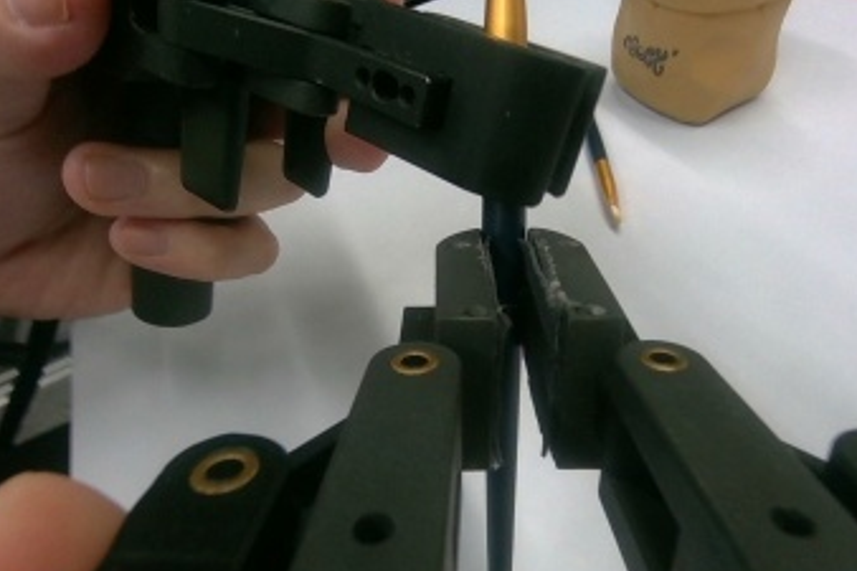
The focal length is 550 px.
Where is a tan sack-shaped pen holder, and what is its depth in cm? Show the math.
Position in the image: (695, 36)
Endpoints: (612, 57), (774, 57)
Span in pixels = 774 − 612 = 162 px
Actual span ≈ 8.0 cm
Distance = focal length × actual span ÷ span in pixels = 550 × 8.0 ÷ 162 = 27.2 cm
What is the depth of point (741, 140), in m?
0.275
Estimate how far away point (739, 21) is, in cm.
24.8
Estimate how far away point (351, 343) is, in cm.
23.0
